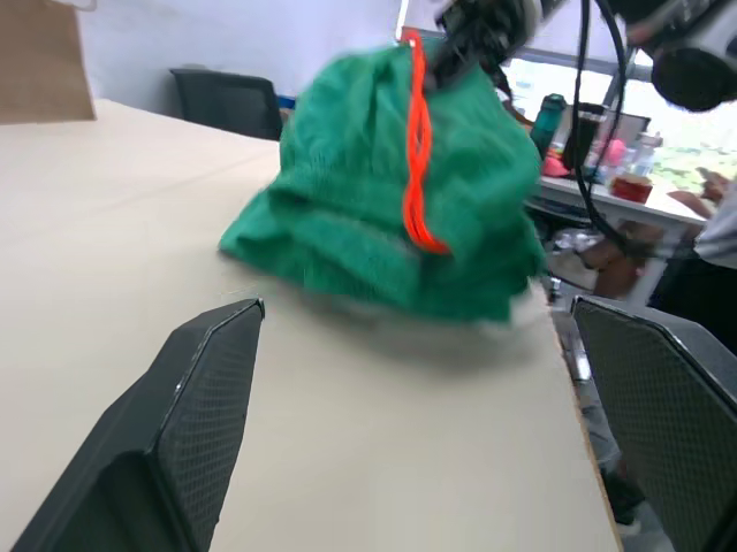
Now determine: pixel (469, 280) or pixel (624, 18), which is farther from the camera?
pixel (624, 18)
Now determine: pixel (189, 503) or pixel (423, 299), which is farther from the camera?
pixel (423, 299)
Now determine: pixel (310, 105) or pixel (215, 446), which is farther from the camera?
pixel (310, 105)
What depth would a depth sensor at the camera report for pixel (393, 64)? (in inches)
around 12 inches
distance from pixel (624, 18) to pixel (423, 299)? (in inches)
around 11 inches
how far pixel (310, 105) from pixel (215, 446)
(in inches)
around 11 inches
Estimate, in the real 3D scene, the distance from pixel (189, 503) to pixel (469, 280). (in inches)
around 10 inches
